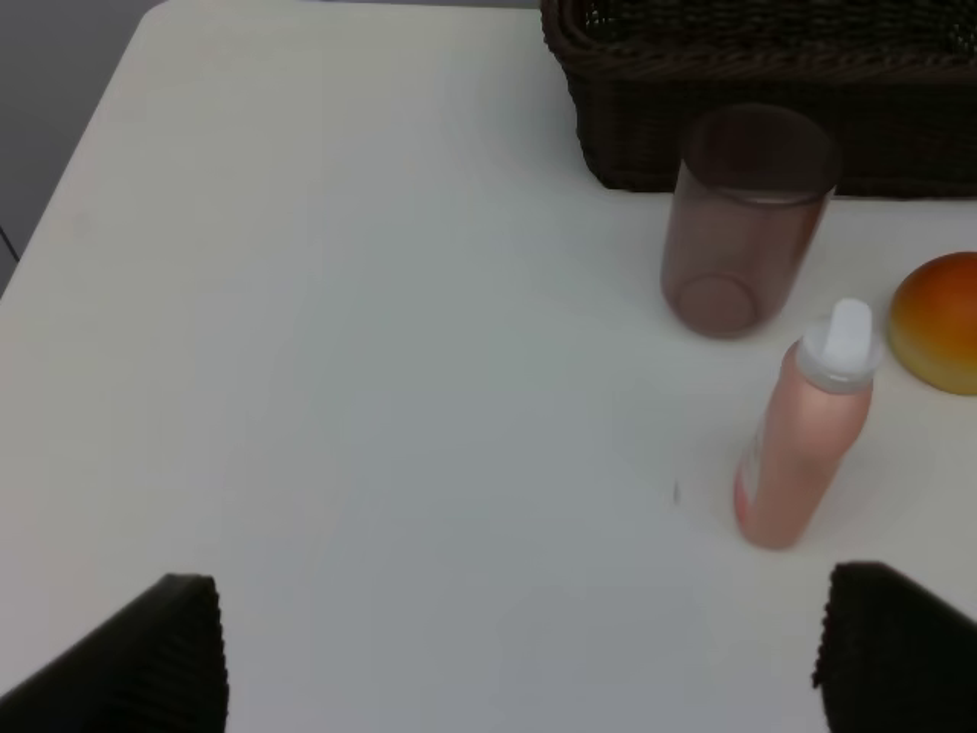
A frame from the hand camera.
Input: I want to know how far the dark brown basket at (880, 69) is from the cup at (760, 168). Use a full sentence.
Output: The segment joining the dark brown basket at (880, 69) and the cup at (760, 168) has a length of 0.096 meters.
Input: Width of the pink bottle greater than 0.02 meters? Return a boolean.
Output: true
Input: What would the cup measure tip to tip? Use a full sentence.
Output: The physical length of the cup comes to roughly 0.111 meters.
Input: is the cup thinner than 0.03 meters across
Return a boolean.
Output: false
